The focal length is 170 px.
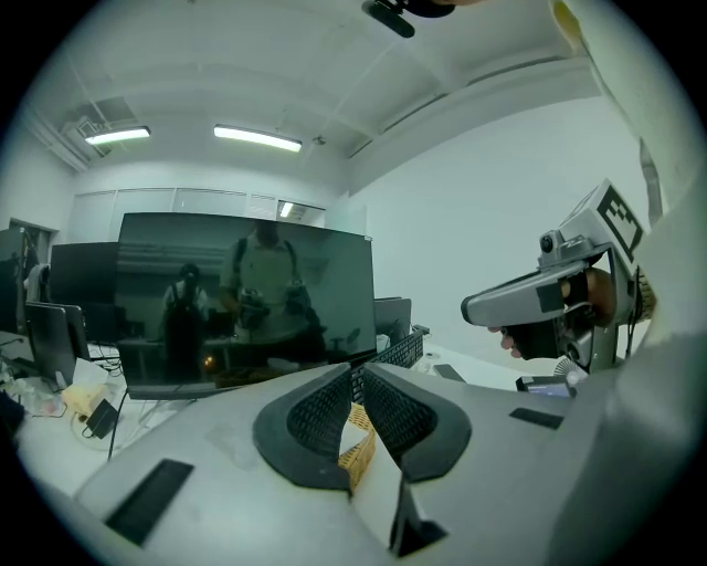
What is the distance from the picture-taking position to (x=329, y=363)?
15.17 inches

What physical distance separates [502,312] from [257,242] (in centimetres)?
39.1

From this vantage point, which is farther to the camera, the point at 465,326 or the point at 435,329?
the point at 435,329

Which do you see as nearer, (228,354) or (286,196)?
(228,354)

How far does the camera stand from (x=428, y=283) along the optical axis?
1566mm

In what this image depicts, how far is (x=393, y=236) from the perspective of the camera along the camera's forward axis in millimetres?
1957

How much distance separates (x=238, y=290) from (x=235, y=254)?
7.0 centimetres

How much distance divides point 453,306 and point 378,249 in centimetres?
119.7

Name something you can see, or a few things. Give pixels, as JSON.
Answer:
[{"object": "wicker box", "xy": [360, 448]}]

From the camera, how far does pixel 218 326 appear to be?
257 mm

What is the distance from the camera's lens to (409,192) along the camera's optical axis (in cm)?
177.2

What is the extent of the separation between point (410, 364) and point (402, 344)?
4.34 inches

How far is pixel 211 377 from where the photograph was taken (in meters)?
0.24

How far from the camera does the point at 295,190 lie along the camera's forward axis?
2.59 m

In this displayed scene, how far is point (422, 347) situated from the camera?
0.67m

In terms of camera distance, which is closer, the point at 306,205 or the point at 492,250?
the point at 492,250

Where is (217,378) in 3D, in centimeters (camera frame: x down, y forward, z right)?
(18.8, 24.2, -26.9)

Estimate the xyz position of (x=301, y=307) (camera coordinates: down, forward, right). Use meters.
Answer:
(0.057, 0.357, -0.120)
